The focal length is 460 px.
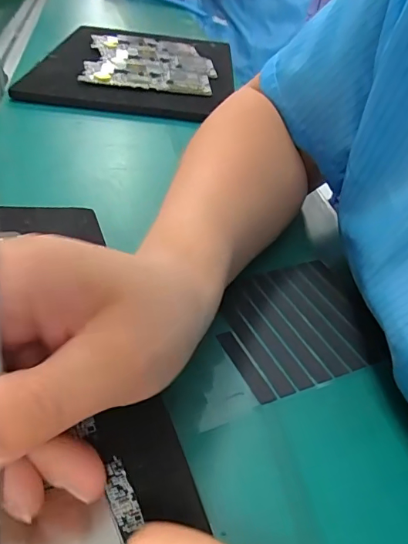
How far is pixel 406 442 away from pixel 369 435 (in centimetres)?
1.8

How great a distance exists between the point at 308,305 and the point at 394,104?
0.410 ft

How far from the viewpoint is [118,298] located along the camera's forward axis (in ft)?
0.474

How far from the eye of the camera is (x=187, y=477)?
0.186m

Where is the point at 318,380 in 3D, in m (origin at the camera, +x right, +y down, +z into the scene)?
(0.061, 0.059, 0.247)

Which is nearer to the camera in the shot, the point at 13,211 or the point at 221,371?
the point at 221,371

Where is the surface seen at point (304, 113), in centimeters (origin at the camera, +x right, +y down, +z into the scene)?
(6.5, -10.4, 30.4)

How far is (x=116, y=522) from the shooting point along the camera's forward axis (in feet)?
0.535

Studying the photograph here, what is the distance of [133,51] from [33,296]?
22.75 inches

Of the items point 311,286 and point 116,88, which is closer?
point 311,286

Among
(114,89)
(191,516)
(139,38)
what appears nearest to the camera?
(191,516)

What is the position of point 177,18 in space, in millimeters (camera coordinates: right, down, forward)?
(-60, -568, 1038)

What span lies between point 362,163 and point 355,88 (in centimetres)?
4.5

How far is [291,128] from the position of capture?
31.7 cm

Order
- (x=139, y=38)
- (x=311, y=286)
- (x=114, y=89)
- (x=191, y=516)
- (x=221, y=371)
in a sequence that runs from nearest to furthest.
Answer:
1. (x=191, y=516)
2. (x=221, y=371)
3. (x=311, y=286)
4. (x=114, y=89)
5. (x=139, y=38)

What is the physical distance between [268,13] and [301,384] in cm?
104.8

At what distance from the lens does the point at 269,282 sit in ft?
1.015

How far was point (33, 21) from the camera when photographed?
763 millimetres

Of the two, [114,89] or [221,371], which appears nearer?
[221,371]

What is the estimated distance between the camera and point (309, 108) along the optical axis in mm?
299

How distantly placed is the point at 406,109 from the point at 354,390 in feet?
0.490

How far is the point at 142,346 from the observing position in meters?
0.142

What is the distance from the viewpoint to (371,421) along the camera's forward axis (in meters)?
0.231
